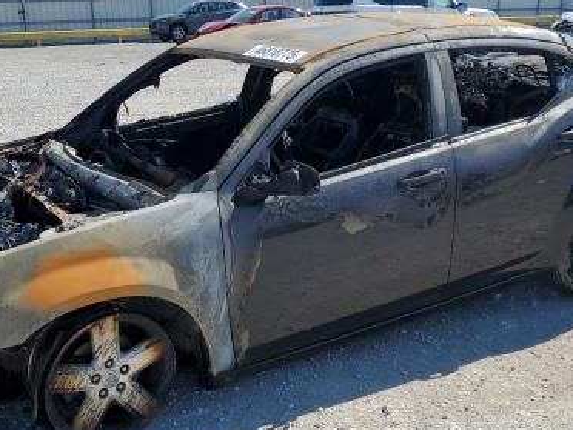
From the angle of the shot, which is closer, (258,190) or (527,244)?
(258,190)

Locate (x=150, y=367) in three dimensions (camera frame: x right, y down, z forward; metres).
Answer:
(-0.63, 0.71, 3.55)

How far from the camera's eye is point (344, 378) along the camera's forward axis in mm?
4056

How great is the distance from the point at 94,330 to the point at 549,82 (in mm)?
3008

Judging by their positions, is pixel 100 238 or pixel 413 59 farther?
pixel 413 59

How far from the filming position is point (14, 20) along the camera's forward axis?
101 feet

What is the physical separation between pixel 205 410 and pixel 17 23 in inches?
1182

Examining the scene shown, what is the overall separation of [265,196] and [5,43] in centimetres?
2750

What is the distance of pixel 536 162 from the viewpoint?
438 cm

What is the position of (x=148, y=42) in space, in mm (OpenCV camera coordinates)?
(-5166, -6424, 29381)

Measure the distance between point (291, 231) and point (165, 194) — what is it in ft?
2.01

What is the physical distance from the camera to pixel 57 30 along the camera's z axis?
103 ft

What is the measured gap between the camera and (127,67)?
786 inches

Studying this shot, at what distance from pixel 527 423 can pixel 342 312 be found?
3.33 ft

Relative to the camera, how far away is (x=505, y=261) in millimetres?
4449

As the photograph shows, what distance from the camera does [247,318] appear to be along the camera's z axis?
11.9 ft

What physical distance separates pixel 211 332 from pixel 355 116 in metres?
1.62

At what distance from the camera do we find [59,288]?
3.15m

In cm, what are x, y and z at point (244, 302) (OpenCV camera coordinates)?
(-20, 41, 361)

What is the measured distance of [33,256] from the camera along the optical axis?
3148 millimetres
